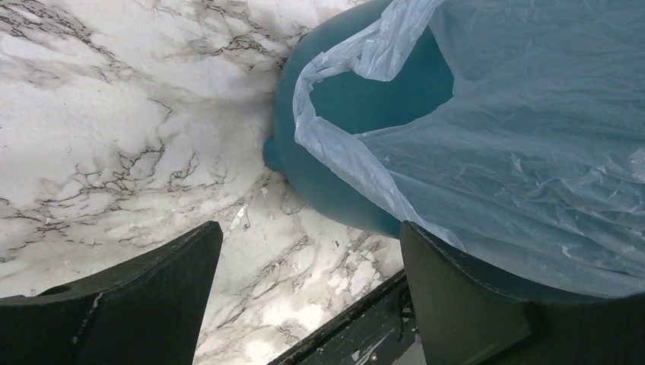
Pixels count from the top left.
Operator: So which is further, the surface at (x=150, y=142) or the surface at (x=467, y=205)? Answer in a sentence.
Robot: That's the surface at (x=150, y=142).
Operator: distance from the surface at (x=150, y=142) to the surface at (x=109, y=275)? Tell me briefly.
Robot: 16.7 cm
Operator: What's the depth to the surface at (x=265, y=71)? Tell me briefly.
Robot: Around 29.9 cm.
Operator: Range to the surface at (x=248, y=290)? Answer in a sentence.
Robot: Its depth is about 30.4 cm.
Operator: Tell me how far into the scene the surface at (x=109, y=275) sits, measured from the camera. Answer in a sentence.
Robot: It's about 8.6 cm away.
